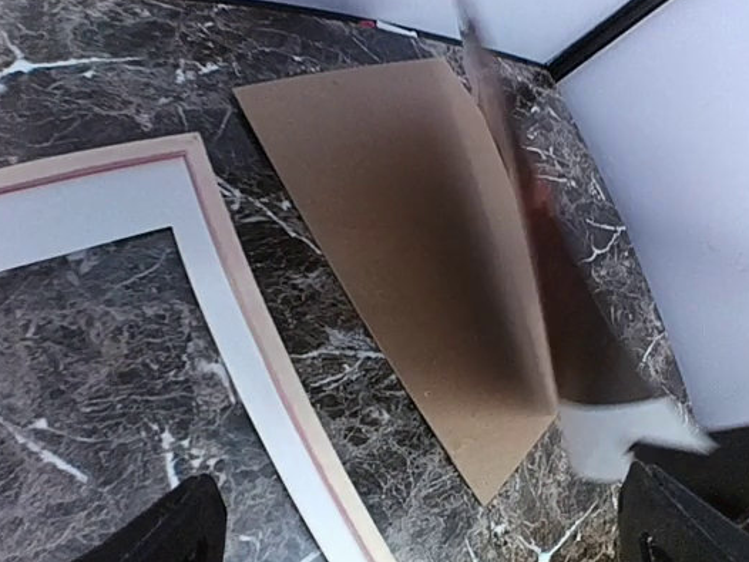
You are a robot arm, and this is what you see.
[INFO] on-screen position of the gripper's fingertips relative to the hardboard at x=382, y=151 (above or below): below
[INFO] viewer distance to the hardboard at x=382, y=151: 45 centimeters
